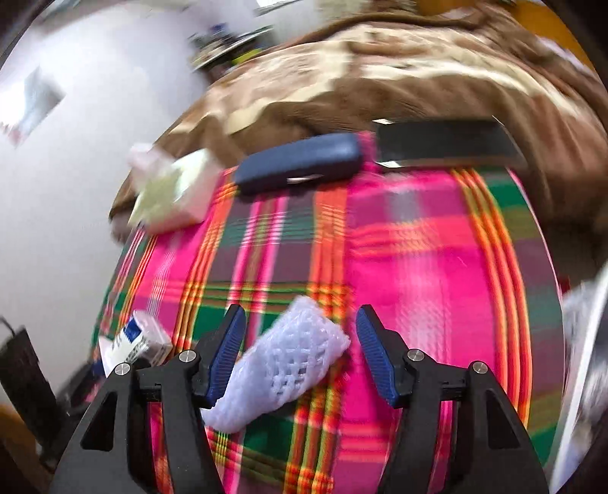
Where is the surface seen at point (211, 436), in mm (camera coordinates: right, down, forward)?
(-63, 135, 123)

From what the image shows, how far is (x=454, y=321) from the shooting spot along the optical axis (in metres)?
0.108

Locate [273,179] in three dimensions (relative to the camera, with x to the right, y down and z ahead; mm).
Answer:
(-23, -70, 220)

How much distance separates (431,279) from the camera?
0.126m

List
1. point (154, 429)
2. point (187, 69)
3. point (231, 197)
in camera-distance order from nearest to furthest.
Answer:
point (154, 429) → point (231, 197) → point (187, 69)

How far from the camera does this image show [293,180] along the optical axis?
0.213 meters

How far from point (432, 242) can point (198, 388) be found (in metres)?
0.151

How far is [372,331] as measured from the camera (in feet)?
0.304

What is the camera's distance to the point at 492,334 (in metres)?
0.093

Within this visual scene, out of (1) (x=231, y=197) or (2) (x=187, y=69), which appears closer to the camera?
(1) (x=231, y=197)

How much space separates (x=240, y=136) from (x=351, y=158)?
328 mm

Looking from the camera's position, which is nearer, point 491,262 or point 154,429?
point 491,262

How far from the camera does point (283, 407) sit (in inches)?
4.78

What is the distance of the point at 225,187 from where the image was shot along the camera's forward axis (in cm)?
27.2

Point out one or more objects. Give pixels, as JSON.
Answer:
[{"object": "foam net", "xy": [281, 365]}]

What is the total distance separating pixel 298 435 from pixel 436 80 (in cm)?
51.3

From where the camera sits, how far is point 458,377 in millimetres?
61

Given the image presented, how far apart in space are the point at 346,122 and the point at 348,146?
0.562ft
